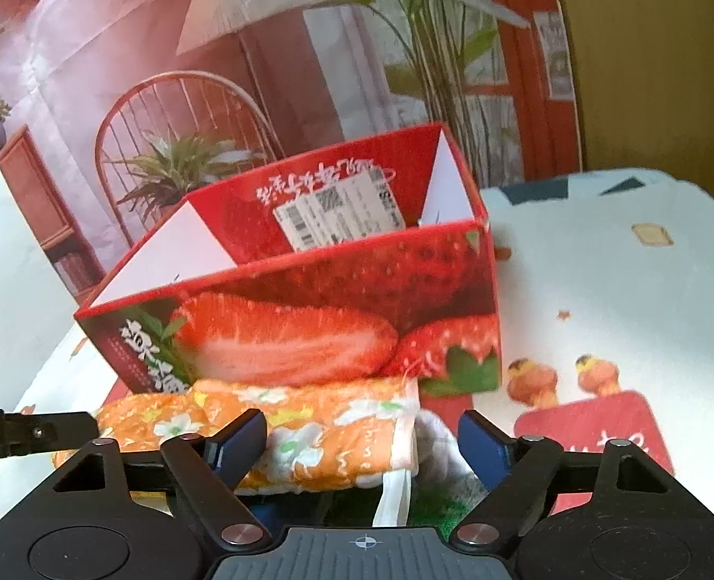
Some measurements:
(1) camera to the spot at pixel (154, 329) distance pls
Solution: 25.4 centimeters
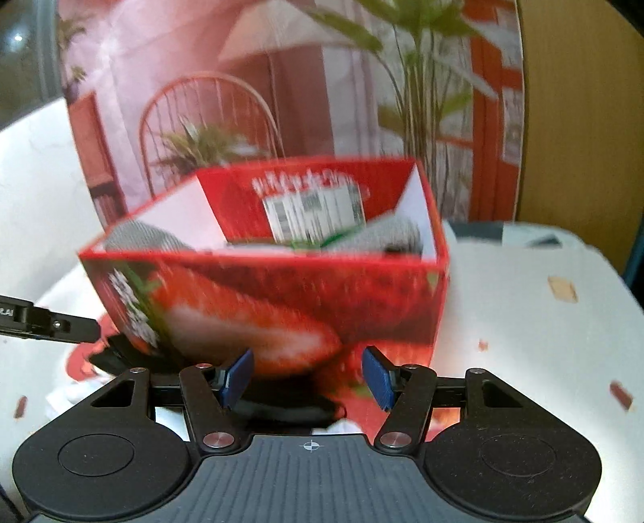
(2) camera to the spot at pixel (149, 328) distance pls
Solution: 24.8 centimeters
